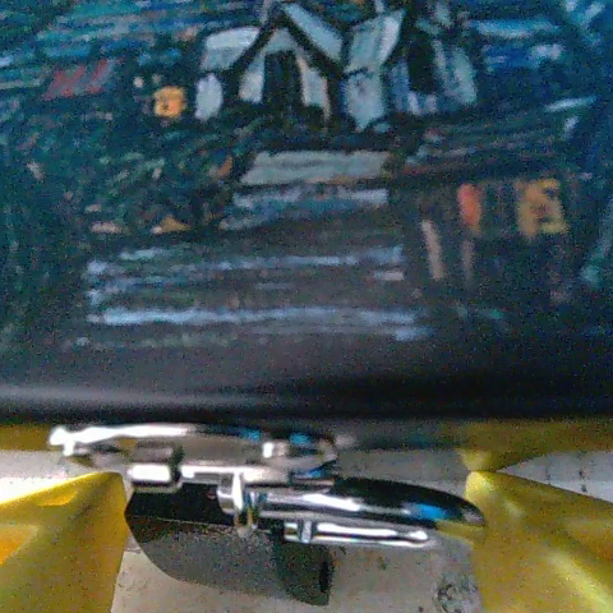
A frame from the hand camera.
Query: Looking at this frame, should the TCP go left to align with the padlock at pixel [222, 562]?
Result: yes
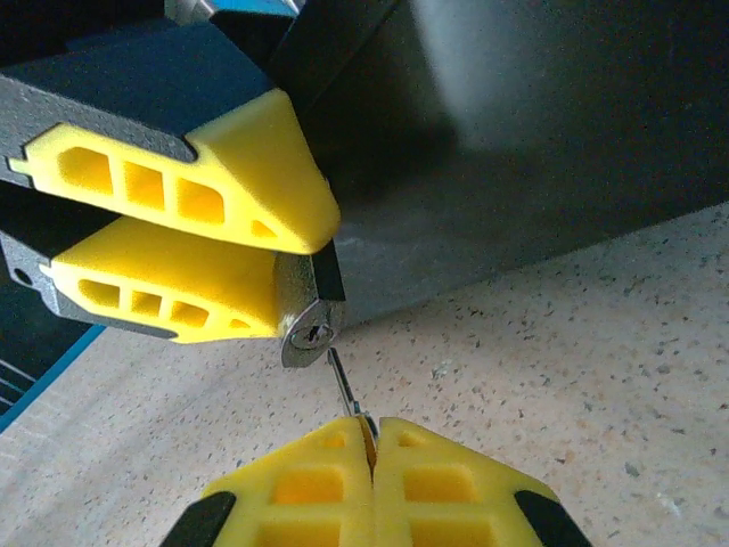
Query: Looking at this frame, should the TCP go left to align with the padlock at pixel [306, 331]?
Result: yes
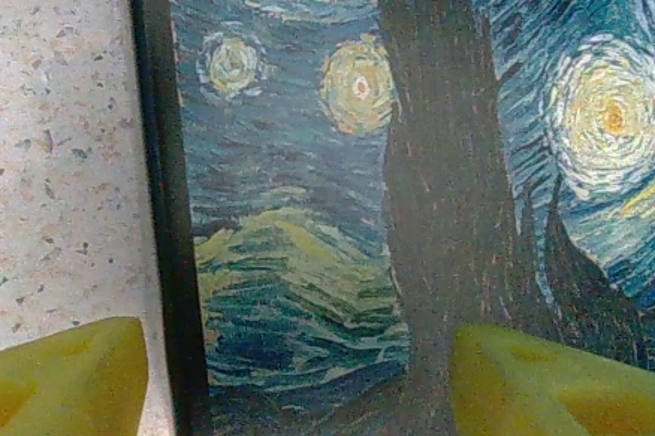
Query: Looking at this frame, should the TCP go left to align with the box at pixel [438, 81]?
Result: no
